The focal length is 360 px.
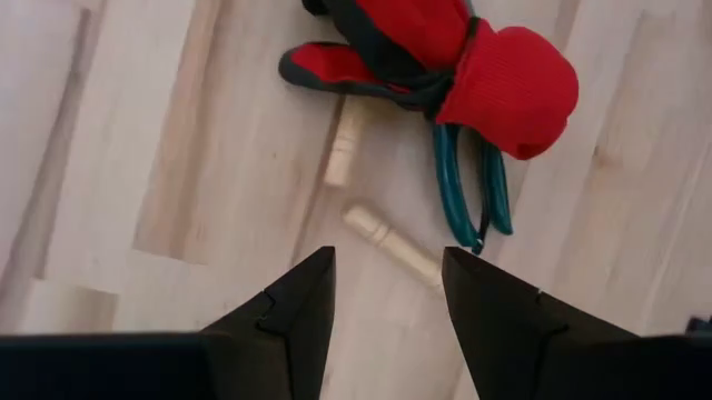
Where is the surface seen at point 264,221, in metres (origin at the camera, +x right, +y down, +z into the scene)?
(-0.059, 0.011, 0.223)

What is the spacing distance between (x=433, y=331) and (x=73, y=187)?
24.1cm

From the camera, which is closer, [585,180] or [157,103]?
[157,103]

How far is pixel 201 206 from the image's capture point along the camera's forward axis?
0.710ft

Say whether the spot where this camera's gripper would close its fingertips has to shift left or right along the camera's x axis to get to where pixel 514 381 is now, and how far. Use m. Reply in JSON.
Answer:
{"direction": "right", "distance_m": 0.019}

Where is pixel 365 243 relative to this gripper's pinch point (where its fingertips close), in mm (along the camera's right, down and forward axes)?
(-6, 7, 126)

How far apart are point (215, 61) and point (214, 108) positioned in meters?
0.03

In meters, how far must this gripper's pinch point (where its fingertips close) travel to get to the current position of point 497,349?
0.04

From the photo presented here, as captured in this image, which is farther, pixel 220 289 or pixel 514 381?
pixel 220 289

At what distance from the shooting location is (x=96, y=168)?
0.671ft

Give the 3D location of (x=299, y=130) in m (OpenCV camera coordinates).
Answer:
(-0.036, -0.045, 0.221)

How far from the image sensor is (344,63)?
0.17 m

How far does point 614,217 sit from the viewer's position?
26.4 cm

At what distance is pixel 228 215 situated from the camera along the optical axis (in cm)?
22.0

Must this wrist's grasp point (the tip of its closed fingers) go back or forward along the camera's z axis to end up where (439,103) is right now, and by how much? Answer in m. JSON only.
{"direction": "forward", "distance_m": 0.063}

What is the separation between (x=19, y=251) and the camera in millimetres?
203

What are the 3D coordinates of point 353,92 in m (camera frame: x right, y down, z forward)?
(-0.003, -0.055, 0.178)

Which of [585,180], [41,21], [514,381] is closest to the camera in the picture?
[514,381]

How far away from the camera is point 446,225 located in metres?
0.24

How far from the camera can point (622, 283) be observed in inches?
10.70

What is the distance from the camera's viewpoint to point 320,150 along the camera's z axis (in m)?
0.23

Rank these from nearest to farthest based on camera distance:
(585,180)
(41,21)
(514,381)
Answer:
1. (514,381)
2. (41,21)
3. (585,180)

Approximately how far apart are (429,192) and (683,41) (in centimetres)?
21.9

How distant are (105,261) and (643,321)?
15.08 inches

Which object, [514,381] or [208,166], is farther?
[208,166]

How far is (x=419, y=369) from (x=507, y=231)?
11.3 cm

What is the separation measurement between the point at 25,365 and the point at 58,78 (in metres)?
0.23
